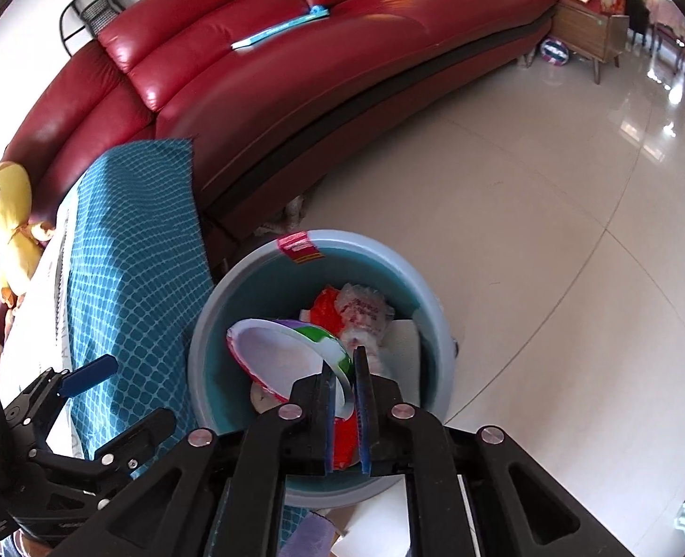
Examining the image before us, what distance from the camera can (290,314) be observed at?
1.062 feet

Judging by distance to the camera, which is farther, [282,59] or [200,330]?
[282,59]

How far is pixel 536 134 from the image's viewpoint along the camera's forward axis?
727 millimetres

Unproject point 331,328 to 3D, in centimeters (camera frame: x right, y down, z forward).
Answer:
(-1.2, 5.3, 30.0)

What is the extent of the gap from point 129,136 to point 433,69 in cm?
100.8

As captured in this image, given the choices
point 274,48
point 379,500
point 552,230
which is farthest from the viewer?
point 552,230

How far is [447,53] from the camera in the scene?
595 millimetres

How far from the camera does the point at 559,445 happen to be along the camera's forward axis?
1.345ft

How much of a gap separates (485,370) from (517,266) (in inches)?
10.27

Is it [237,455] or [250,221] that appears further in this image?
[250,221]

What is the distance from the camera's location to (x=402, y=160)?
81.6 centimetres

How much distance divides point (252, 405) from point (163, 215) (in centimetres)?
28.8

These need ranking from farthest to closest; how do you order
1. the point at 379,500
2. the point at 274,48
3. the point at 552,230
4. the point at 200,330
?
1. the point at 552,230
2. the point at 274,48
3. the point at 379,500
4. the point at 200,330

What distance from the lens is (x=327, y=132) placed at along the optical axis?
61.6cm

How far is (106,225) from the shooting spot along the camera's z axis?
263 mm

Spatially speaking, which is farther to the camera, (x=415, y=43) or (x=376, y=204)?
(x=376, y=204)

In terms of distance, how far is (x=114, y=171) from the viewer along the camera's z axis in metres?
0.331

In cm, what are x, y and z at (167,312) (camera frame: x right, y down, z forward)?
(-17.9, 3.4, 25.5)

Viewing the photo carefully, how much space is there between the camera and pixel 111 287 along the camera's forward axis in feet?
0.736

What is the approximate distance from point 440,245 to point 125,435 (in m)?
0.703

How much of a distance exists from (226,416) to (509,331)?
577 mm

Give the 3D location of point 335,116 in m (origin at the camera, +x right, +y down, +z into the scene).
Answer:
(-0.016, -0.370, 0.589)

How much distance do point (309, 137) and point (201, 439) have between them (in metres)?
0.647
